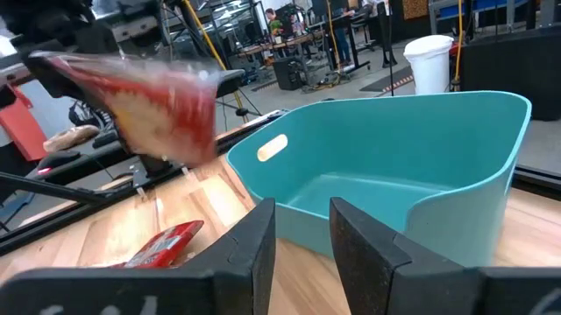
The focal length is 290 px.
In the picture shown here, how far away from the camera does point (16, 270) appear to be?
0.47 metres

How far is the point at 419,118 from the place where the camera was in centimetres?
31.3

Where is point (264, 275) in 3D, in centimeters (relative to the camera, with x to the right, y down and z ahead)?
(-0.4, 3.0, 7.3)

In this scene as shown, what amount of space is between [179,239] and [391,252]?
1.135 ft

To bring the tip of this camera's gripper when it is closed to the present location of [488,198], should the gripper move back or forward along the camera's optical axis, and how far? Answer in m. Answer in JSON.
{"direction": "forward", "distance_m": 0.071}

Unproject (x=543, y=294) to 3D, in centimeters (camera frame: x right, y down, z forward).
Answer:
(3.3, 1.7, 3.6)

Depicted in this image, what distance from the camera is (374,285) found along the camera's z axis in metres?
0.07

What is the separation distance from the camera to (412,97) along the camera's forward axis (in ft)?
1.02

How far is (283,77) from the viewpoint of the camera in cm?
412.7

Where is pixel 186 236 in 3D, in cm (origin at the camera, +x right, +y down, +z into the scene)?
(-12.2, 10.2, 37.2)

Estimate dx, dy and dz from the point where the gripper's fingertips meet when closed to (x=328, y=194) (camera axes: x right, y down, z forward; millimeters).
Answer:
(59, 34, 302)

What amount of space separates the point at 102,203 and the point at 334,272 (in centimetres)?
53.6

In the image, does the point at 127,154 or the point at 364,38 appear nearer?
the point at 127,154

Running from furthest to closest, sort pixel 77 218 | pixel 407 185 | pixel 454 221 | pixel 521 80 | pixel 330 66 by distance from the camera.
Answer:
1. pixel 330 66
2. pixel 521 80
3. pixel 77 218
4. pixel 407 185
5. pixel 454 221

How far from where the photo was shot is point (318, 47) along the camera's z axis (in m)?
3.88

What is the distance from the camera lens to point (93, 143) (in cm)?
90.5

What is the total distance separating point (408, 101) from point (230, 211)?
11.65 inches

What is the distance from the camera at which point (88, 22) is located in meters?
0.25

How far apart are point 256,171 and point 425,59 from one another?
2.32 m

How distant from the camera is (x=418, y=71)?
7.566 ft

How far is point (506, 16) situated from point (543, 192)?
4.34 m

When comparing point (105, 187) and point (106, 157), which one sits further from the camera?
point (106, 157)

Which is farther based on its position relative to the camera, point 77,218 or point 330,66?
point 330,66

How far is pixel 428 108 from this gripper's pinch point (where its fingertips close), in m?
0.25

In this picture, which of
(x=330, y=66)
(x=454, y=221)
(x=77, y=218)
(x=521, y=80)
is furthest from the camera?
(x=330, y=66)

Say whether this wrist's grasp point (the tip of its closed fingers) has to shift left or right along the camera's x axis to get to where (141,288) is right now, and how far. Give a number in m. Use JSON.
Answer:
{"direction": "left", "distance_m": 0.028}

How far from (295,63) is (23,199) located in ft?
12.22
